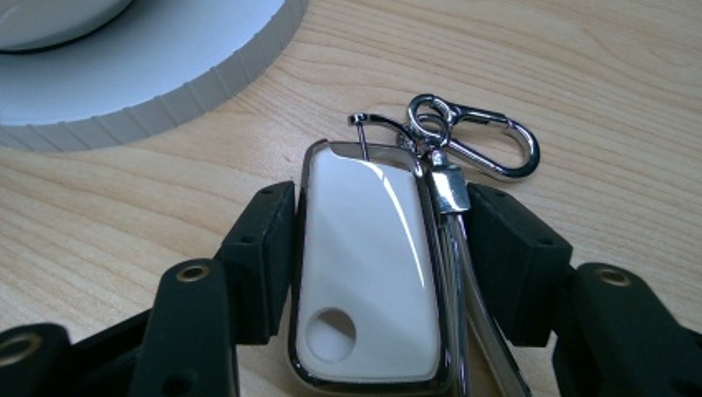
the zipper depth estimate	Not in the image.
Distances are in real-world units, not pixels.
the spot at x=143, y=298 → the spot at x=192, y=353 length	68 mm.
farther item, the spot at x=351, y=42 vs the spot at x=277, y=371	The spot at x=351, y=42.
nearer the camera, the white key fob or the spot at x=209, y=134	The white key fob.
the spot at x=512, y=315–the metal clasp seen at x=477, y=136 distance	70 mm.
